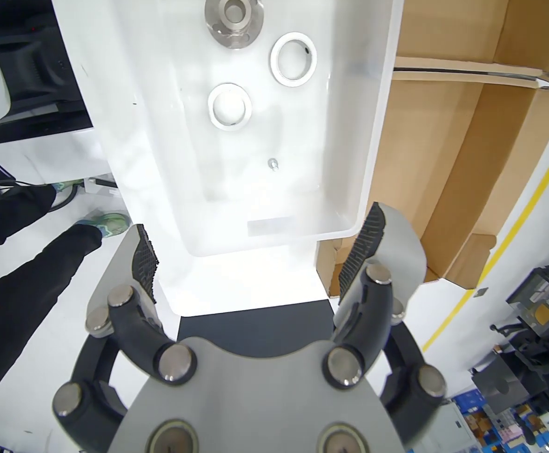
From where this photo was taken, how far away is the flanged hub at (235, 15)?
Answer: 18.4 cm
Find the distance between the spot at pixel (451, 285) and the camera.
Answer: 191.5 cm
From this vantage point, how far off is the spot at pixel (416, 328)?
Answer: 231.5 cm
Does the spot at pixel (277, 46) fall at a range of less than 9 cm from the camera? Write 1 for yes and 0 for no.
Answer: 0
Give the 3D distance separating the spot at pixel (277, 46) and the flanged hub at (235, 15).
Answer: 4.8 cm
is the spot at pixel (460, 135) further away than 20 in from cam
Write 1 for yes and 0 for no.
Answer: 0
